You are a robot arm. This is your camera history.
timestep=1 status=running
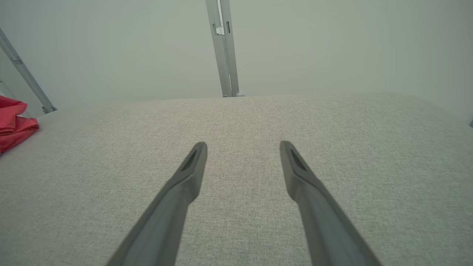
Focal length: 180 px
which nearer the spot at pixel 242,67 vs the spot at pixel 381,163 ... the spot at pixel 381,163
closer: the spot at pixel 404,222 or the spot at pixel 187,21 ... the spot at pixel 404,222
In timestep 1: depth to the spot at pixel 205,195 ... 21.3 cm
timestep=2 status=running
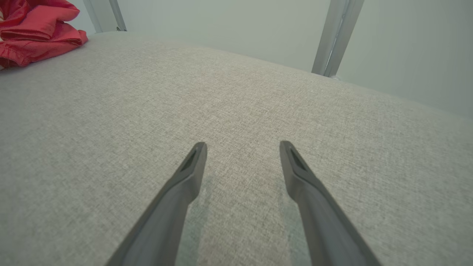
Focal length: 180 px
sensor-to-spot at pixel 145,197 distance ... 11.3 cm
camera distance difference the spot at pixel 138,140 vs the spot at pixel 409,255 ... 5.7 cm
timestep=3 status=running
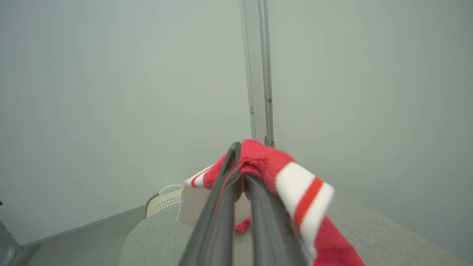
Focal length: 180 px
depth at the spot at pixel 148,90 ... 60.0 cm
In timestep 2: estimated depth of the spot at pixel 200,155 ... 9.5 cm
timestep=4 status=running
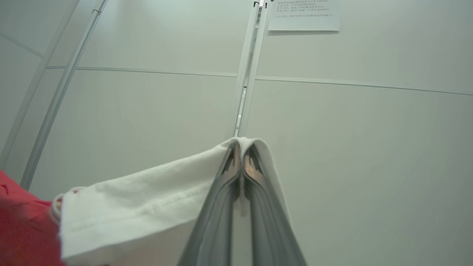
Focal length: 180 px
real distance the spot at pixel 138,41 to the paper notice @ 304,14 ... 81.7 cm
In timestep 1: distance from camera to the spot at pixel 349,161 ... 23.2 cm
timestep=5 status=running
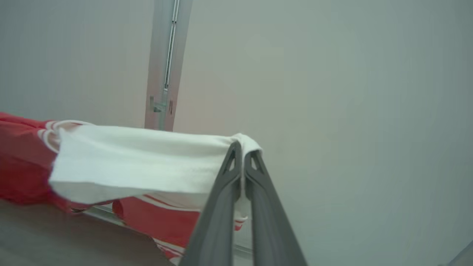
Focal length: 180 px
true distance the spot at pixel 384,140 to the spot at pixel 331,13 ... 32.4 cm
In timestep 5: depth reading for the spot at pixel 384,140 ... 44.3 cm
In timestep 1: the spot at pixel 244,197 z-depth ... 20.6 cm
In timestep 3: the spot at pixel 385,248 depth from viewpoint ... 30.1 cm
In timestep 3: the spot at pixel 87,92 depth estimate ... 54.9 cm
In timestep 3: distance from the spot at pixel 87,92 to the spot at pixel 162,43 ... 27.8 cm
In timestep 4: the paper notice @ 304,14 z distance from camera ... 82.7 cm
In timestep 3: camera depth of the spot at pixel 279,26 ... 63.7 cm
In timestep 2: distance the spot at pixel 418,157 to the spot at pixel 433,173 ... 1.6 cm
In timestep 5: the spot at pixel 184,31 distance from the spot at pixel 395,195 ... 68.0 cm
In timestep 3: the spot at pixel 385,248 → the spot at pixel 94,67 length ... 83.1 cm
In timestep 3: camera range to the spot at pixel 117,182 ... 66.5 cm
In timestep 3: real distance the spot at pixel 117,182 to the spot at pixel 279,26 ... 81.8 cm
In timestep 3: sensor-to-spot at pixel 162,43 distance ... 58.6 cm
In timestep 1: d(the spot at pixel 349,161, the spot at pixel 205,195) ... 18.6 cm
